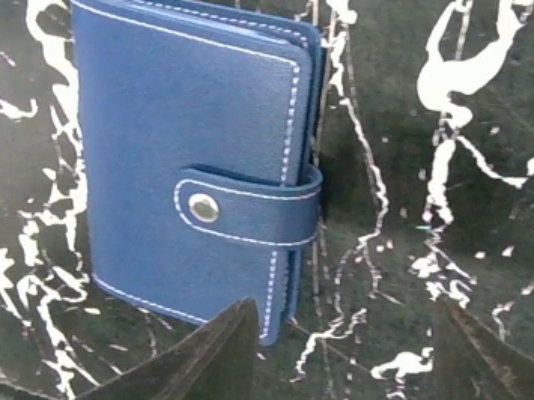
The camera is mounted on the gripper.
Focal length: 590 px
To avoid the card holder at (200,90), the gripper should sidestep right.
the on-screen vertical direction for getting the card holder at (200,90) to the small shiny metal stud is down
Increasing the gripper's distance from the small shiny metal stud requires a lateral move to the right.
